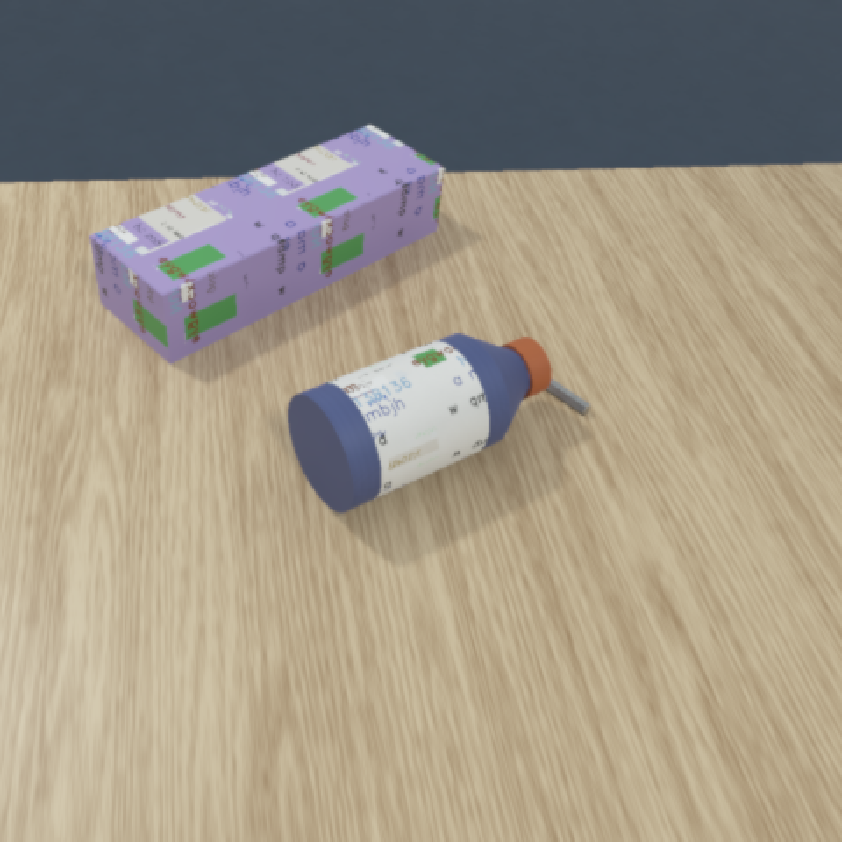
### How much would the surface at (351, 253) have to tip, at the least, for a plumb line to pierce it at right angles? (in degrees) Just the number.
90

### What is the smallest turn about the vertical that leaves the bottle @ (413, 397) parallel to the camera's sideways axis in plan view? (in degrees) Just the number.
35

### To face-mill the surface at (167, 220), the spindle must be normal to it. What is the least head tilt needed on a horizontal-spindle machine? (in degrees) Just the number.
90

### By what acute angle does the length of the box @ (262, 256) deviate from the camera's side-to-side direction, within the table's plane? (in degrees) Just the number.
45

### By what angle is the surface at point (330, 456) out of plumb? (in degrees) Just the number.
0

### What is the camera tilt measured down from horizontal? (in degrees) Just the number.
44

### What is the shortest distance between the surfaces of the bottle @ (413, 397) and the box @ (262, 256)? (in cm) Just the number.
9

